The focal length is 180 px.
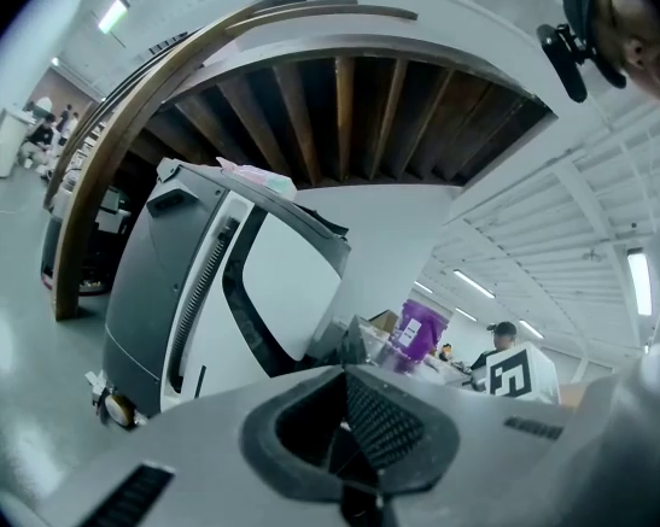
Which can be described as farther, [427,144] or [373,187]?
[373,187]

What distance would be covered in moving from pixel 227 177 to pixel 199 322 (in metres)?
0.37

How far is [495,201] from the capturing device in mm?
1375

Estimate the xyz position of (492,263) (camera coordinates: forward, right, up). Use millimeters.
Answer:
(2582, 2914, 51)

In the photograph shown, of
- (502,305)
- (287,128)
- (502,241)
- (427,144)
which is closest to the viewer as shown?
(287,128)

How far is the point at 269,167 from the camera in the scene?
1.40 m

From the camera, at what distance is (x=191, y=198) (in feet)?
1.26

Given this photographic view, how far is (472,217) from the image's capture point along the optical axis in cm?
208.4

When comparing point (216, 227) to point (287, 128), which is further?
point (287, 128)

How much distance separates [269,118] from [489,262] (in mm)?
3771

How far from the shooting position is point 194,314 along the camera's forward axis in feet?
1.24

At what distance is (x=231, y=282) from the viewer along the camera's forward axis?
40.0 centimetres

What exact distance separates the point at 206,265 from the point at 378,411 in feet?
1.49

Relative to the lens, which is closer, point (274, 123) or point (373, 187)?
point (274, 123)

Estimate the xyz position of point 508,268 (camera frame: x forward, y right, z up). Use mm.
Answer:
(2357, 3089, -25)

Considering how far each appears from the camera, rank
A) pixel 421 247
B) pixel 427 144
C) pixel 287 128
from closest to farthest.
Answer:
pixel 287 128 → pixel 427 144 → pixel 421 247

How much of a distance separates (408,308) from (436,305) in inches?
204.75

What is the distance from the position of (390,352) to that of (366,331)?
0.12 m

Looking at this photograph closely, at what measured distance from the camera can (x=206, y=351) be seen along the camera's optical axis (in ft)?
1.25

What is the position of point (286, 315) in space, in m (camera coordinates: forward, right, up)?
(0.449, -0.112, -0.132)

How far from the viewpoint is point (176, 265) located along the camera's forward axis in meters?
0.38

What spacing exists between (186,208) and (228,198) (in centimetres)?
11.5

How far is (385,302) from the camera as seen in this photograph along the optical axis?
64.97 inches
